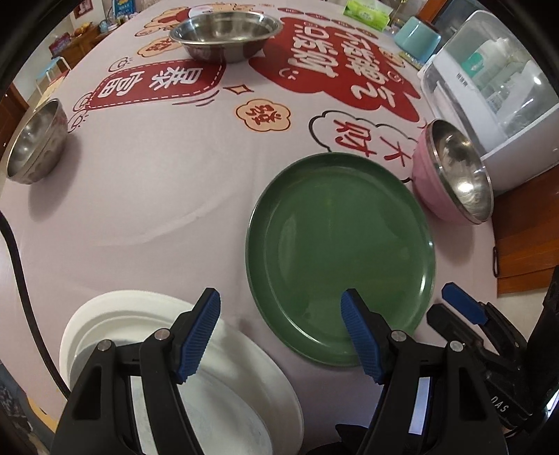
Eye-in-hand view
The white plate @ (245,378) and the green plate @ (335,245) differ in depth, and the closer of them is the white plate.
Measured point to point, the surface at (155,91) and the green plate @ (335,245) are 264 millimeters apart.
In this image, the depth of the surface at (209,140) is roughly 176 millimeters.
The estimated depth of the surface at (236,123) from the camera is 185 millimeters.
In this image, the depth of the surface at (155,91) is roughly 181 millimeters.
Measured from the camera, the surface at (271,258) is 157 millimeters away.
